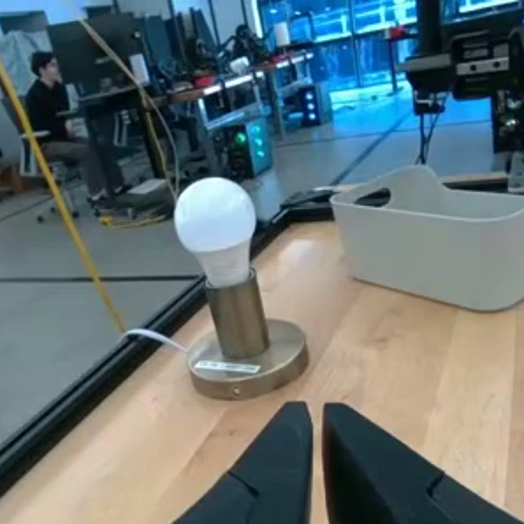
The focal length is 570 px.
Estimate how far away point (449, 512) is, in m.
0.07
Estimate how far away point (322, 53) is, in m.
4.79
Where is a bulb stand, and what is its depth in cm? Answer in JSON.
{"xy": [248, 359], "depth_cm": 44.4}
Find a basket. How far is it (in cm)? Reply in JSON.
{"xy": [459, 247], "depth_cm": 45.9}
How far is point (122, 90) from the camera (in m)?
3.83
